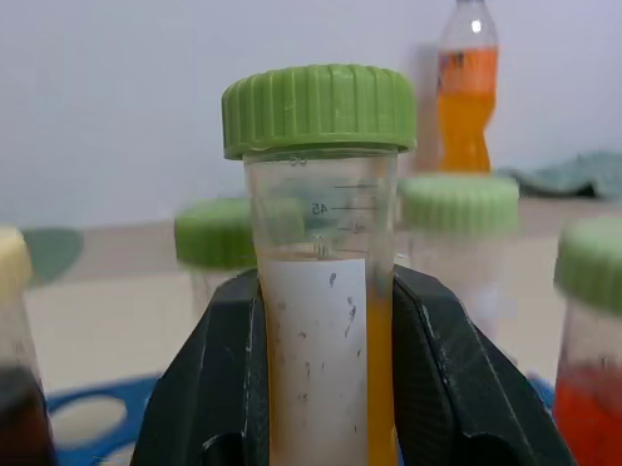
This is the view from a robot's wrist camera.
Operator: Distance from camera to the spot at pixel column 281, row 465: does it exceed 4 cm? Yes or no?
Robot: Yes.
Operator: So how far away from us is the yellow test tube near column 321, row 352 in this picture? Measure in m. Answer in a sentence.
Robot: The estimated depth of the yellow test tube near column 321, row 352 from the camera is 0.080 m.
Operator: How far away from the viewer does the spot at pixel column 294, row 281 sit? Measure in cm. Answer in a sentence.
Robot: The estimated depth of the spot at pixel column 294, row 281 from the camera is 8.1 cm.
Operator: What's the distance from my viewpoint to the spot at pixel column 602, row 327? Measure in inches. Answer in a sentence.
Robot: The camera sees the spot at pixel column 602, row 327 at a depth of 4.1 in.
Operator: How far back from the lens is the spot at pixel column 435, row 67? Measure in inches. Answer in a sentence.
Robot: In this image, the depth of the spot at pixel column 435, row 67 is roughly 23.2 in.
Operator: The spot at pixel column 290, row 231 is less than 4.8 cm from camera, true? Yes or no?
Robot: No.
